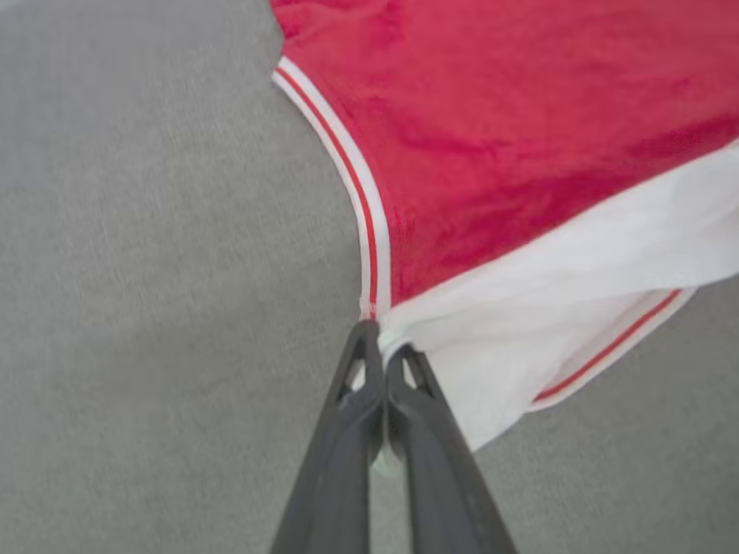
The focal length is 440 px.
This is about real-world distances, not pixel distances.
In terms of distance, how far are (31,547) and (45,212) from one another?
0.200 meters

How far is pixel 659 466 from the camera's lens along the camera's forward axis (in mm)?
212

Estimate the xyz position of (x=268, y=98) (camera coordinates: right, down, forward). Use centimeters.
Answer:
(-6.4, -11.3, 26.9)

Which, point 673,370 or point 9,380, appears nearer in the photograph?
point 673,370

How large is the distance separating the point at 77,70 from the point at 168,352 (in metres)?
0.226

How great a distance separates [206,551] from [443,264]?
192mm

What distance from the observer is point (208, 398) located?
23.6 centimetres

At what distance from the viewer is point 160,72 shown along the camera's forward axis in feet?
0.956

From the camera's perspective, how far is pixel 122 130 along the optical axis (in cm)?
28.5

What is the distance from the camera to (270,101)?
0.268 meters

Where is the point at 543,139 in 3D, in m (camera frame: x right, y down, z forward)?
(0.093, -0.075, 0.229)

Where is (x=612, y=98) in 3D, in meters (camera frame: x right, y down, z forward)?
(0.132, -0.098, 0.228)

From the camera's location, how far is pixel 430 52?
0.820 feet

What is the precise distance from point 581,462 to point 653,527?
49 mm

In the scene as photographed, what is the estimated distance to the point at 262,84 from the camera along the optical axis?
0.273 m

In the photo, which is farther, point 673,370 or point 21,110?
point 21,110

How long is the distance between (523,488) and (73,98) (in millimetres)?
379

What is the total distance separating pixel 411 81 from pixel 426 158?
0.050m

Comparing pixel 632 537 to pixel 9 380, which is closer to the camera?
pixel 632 537

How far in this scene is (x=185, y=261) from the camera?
0.254m

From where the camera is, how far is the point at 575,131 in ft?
0.747
